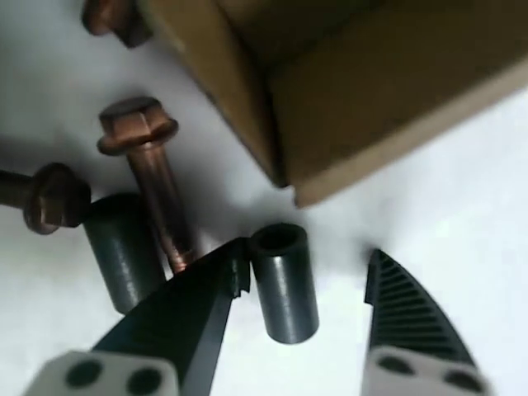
What is the distance between the camera and the dark grey hollow cylindrical sleeve located at (285, 285)?
A: 124mm B: 78mm
Answer: A
Please, the length of the dark grey hollow cylindrical sleeve located at (285, 285)?
A: 10mm B: 21mm C: 5mm D: 43mm
Answer: D
What gripper opening do I need for the dark grey hollow cylindrical sleeve located at (285, 285)?
A: 20mm B: 42mm C: 9mm D: 4mm
Answer: A
